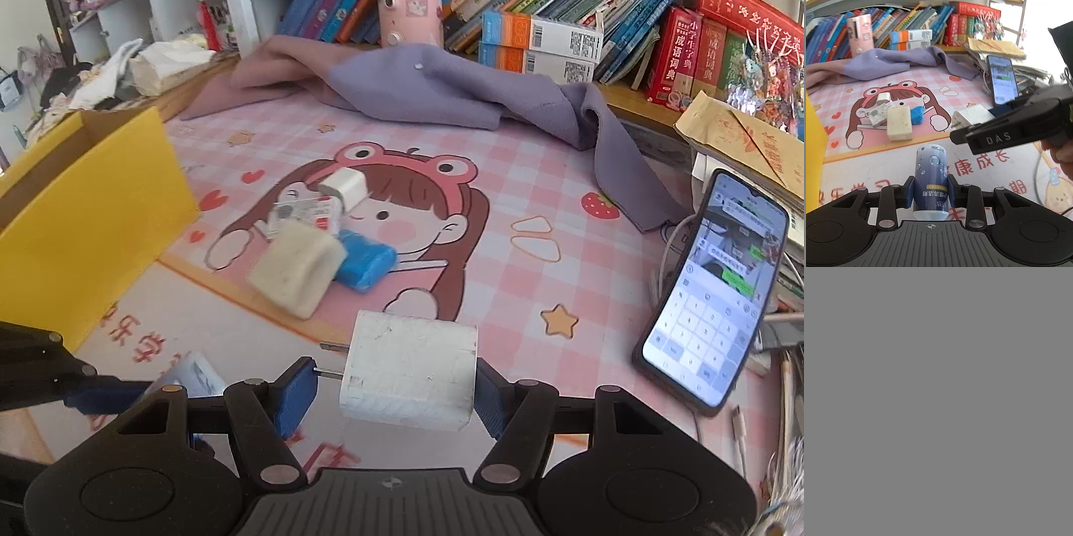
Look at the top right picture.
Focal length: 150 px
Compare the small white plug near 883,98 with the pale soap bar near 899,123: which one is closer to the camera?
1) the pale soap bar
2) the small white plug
1
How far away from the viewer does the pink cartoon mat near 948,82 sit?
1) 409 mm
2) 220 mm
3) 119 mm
1
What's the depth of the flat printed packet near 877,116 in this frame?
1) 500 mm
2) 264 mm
2
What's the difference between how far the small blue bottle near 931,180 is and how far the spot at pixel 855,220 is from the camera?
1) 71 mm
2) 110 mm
1
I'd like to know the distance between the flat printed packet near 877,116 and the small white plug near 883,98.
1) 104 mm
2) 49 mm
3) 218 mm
2
